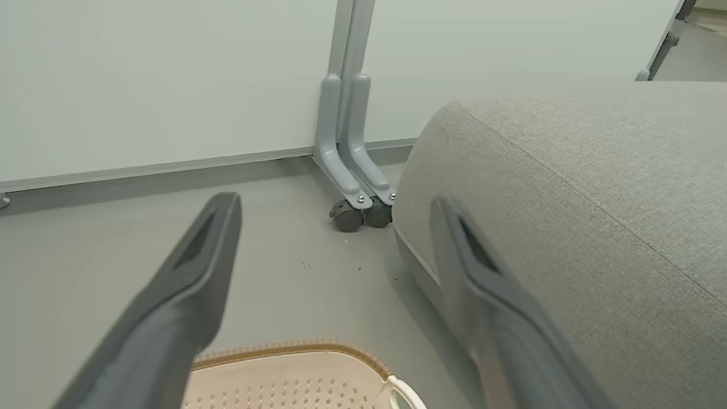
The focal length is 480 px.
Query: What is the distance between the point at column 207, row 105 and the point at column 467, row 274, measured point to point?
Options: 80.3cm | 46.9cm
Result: 80.3cm
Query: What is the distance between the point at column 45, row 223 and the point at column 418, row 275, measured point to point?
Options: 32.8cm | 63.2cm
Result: 63.2cm
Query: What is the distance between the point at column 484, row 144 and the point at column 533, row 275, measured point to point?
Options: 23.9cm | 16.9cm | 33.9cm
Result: 16.9cm
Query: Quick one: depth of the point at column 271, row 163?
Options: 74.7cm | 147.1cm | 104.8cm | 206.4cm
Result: 104.8cm
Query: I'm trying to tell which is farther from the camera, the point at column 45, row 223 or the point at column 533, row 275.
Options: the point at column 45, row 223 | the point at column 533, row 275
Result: the point at column 45, row 223
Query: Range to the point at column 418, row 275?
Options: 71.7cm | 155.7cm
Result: 71.7cm
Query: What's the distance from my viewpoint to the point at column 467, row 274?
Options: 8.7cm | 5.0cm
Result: 8.7cm
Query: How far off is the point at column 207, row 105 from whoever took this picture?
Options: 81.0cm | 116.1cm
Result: 81.0cm
